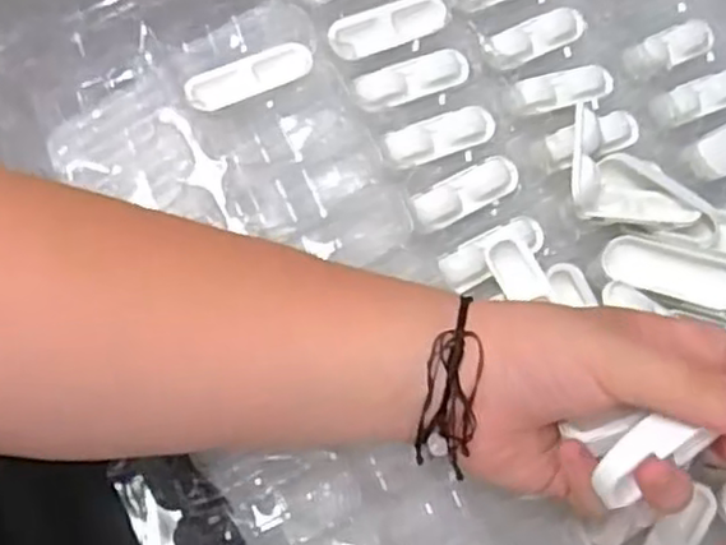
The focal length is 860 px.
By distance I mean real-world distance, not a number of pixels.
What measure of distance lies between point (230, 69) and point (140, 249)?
0.131m

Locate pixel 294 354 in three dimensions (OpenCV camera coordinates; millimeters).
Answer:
(-24, 29, 308)

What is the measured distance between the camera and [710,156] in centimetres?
42.8

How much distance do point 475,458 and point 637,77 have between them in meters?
0.235

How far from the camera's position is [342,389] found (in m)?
0.317

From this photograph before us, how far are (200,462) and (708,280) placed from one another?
24.7 cm

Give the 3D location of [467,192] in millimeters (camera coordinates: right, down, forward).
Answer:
(51, -39, 416)

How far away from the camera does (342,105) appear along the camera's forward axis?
42.3cm

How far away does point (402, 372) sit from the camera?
1.043 feet

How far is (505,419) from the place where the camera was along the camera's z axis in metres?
0.323

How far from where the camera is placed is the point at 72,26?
43.8cm

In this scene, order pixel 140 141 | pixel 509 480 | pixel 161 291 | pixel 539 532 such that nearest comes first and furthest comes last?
pixel 161 291, pixel 509 480, pixel 539 532, pixel 140 141

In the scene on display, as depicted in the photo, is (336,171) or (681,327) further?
(336,171)

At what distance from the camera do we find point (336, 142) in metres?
0.418

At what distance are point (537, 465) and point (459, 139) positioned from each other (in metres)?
0.166

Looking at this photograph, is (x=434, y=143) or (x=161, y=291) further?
(x=434, y=143)

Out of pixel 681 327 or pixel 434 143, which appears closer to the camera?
pixel 681 327

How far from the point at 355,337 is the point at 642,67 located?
24.2 centimetres

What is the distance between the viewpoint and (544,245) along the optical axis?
426mm

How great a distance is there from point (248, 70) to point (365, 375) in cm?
17.4

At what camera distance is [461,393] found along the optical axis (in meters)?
0.321

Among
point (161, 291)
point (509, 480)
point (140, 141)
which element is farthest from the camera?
point (140, 141)

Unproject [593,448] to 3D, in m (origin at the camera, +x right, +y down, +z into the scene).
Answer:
(0.086, 0.066, 0.317)
